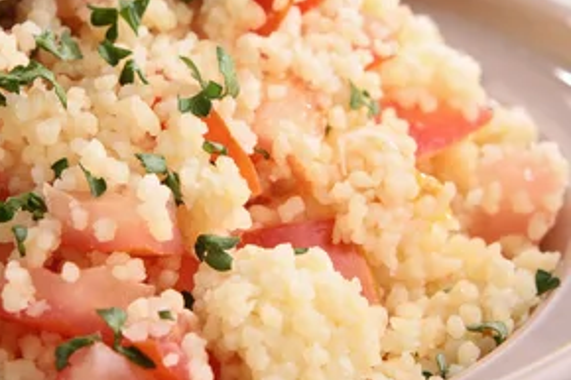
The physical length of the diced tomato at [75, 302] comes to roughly 2.0 cm.
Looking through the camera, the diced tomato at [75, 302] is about 33.6 cm away.
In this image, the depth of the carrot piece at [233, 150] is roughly 35.8 cm.
